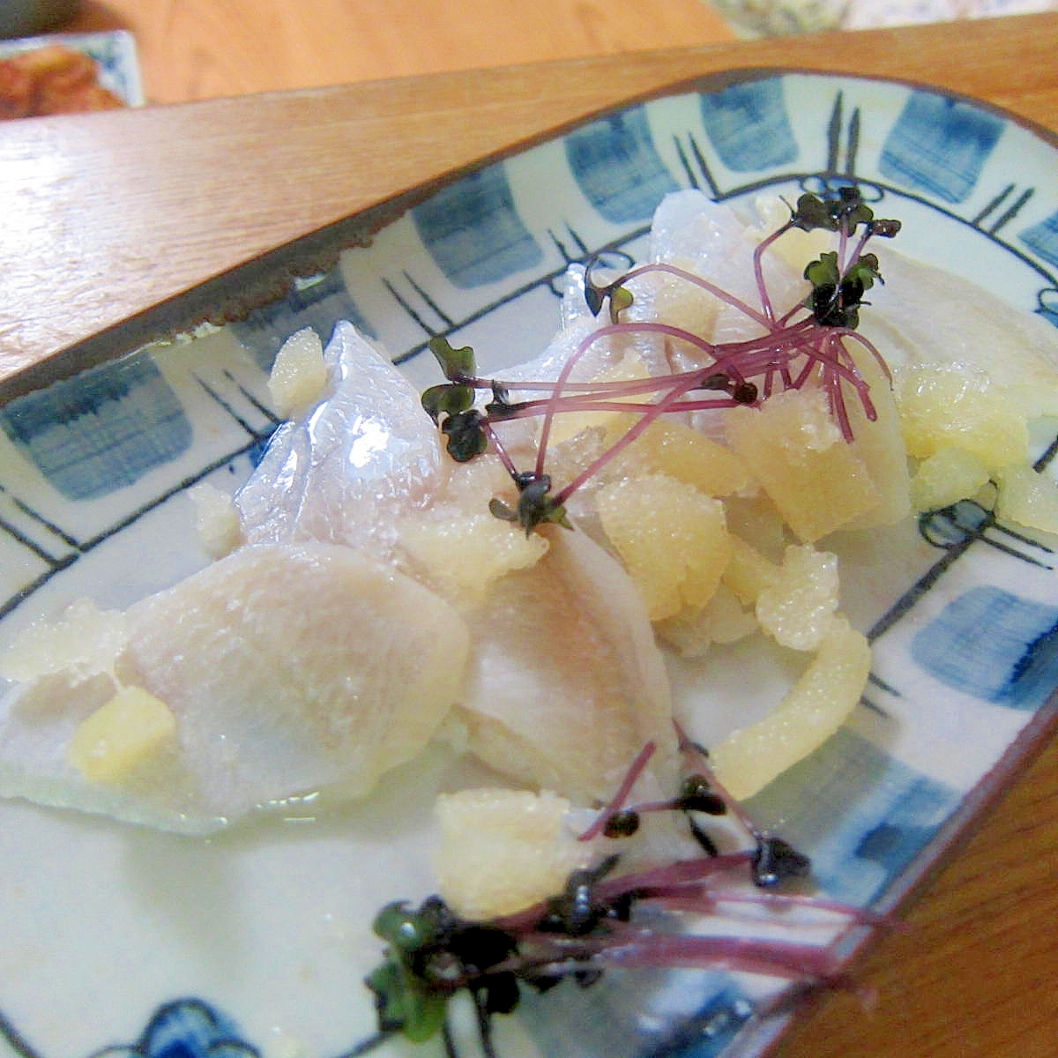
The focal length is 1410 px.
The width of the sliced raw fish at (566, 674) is 25mm.
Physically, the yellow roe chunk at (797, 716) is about 26mm in length.
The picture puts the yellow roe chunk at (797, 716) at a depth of 184mm.
